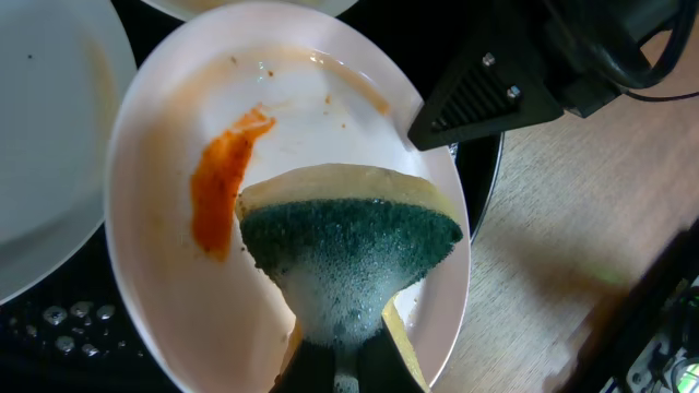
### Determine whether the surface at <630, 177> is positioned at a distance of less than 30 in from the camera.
Yes.

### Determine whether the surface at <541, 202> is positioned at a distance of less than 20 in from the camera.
Yes.

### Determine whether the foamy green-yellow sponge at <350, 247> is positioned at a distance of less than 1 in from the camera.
No.

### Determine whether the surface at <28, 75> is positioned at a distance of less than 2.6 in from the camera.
No.

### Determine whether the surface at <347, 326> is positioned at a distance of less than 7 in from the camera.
Yes.

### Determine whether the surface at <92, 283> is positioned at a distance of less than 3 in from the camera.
No.

